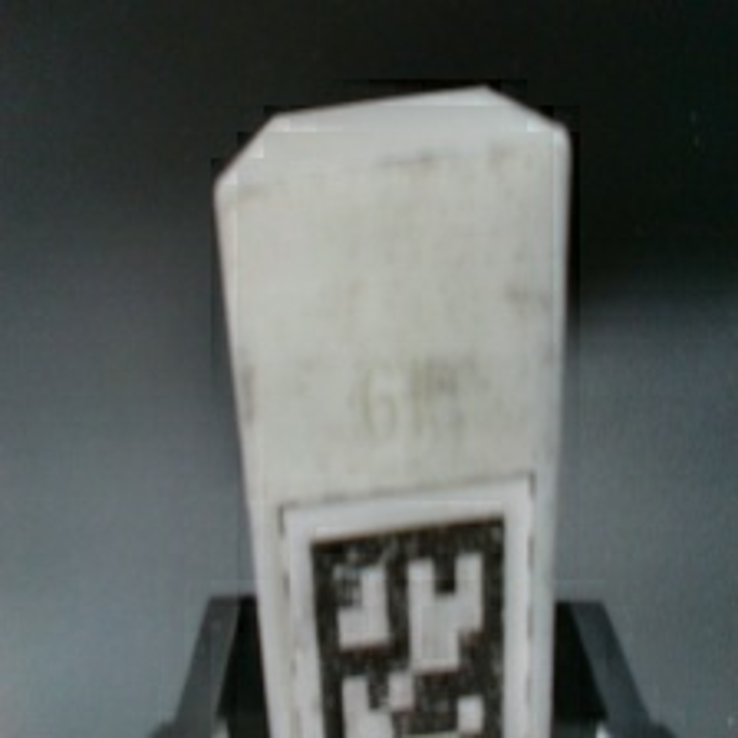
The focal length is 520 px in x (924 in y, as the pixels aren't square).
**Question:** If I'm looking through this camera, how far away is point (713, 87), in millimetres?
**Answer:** ~88 millimetres

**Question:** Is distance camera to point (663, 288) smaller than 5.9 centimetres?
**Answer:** no

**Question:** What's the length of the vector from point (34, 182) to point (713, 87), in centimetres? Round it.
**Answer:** ~12 centimetres

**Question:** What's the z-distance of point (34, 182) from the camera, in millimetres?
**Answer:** ~89 millimetres

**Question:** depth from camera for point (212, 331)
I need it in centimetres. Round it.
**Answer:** ~9 centimetres

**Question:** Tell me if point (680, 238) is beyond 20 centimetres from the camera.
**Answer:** no

